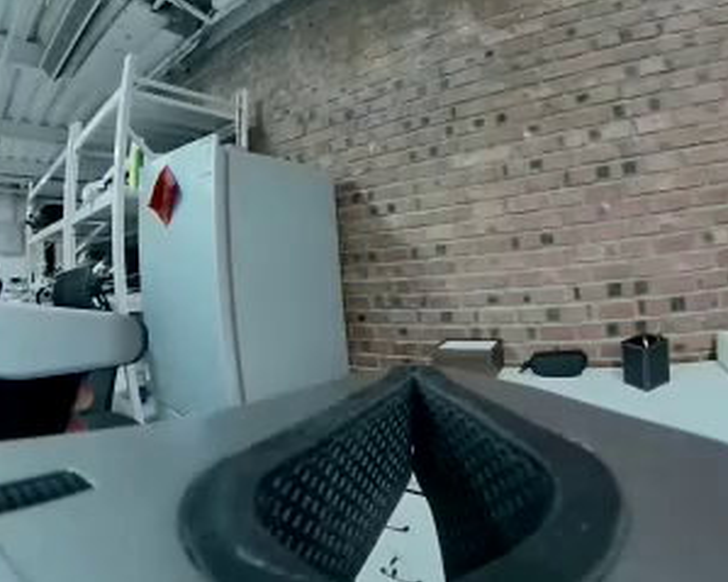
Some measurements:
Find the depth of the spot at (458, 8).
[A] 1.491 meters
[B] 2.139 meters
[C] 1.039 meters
C
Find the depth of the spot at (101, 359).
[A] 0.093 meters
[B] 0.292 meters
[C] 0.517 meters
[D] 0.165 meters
D
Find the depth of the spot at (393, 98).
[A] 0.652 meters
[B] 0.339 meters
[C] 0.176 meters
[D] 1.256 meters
D
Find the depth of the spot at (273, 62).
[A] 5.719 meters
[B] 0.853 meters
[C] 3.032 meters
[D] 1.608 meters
D
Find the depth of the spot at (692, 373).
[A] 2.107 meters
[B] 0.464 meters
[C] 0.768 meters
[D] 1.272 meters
C
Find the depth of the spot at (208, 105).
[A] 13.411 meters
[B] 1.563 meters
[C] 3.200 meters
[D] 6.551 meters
B
